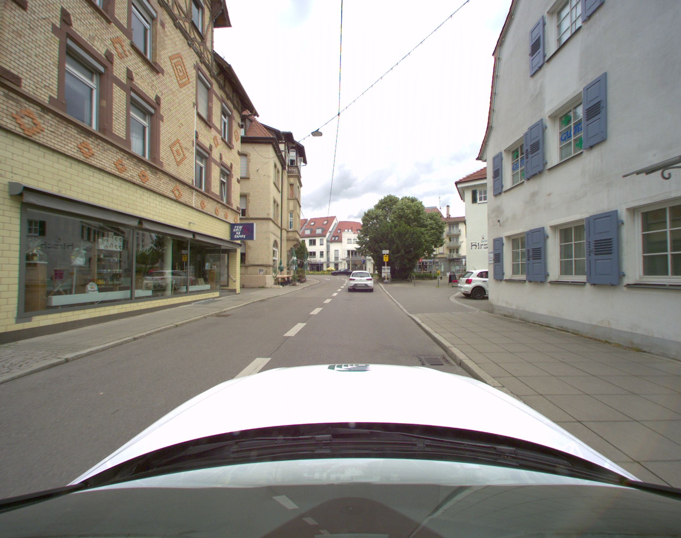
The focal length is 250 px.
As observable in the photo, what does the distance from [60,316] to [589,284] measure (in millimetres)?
11433

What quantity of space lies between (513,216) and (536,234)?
1227 mm

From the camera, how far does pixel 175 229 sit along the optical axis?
9.21m

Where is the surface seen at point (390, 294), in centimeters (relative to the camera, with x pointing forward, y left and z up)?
(1559, -278, -160)

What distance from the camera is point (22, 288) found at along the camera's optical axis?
507cm

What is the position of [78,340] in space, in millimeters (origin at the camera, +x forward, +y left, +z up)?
(5125, 5373, -1443)

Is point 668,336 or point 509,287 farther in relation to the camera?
point 509,287

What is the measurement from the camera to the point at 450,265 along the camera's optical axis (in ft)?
180

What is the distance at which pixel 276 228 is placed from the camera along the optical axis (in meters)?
23.1

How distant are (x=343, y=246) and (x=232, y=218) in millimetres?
50793

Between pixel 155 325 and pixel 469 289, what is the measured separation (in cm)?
1253

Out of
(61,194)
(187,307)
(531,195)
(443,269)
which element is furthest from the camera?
(443,269)

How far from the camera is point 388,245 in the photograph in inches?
967

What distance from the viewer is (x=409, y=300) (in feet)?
41.8

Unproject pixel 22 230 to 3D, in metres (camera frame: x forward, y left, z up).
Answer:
(5.08, 6.44, 0.73)

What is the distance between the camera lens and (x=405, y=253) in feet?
83.5

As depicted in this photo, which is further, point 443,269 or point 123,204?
point 443,269

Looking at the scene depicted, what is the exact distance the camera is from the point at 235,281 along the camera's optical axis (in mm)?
14469

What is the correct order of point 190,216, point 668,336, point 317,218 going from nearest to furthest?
point 668,336 < point 190,216 < point 317,218

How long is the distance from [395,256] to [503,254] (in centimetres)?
1647

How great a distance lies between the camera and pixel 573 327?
219 inches

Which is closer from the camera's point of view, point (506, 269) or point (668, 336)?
point (668, 336)

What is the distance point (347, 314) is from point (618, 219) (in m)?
6.83
